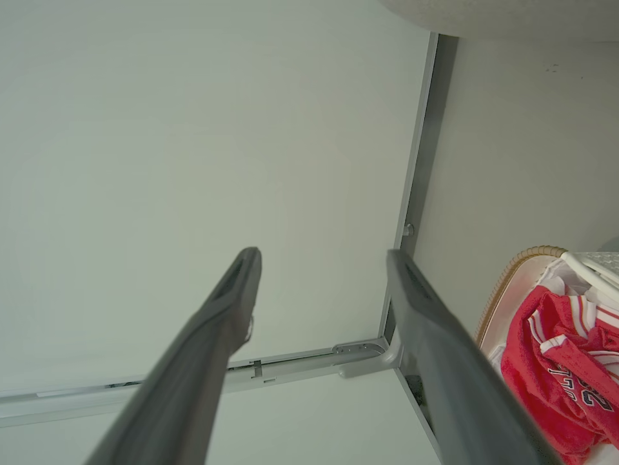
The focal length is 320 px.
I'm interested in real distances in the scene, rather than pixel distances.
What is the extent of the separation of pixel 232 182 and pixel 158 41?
0.965ft

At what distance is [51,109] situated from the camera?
578mm

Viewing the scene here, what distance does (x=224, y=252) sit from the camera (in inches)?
31.02

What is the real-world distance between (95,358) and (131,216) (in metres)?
0.461

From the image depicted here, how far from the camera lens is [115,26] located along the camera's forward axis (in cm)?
54.1

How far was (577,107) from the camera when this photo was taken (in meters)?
0.433

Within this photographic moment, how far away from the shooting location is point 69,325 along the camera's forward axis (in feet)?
2.614

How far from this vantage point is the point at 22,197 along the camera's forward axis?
2.079ft

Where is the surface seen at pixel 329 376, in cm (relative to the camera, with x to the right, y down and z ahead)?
(5.6, 40.6, 89.3)

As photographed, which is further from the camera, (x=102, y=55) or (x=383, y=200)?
(x=383, y=200)

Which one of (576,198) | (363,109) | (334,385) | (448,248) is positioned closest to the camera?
(576,198)

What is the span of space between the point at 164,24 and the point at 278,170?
13.40 inches

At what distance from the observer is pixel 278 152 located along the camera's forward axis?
2.287ft

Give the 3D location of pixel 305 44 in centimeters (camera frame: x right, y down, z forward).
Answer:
(-0.8, -36.3, 60.6)

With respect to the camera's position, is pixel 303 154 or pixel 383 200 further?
pixel 383 200

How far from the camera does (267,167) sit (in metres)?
0.709

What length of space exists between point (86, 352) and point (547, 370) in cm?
102.4

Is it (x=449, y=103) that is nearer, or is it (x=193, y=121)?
(x=193, y=121)

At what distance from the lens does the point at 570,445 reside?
0.319 m

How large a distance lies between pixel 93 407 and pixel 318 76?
3.223 ft

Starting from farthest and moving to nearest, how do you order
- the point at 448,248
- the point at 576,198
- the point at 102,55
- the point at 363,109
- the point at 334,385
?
the point at 334,385
the point at 448,248
the point at 363,109
the point at 102,55
the point at 576,198

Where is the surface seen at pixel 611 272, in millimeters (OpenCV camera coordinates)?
(288, 38, 290)

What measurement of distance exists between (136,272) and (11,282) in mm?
274
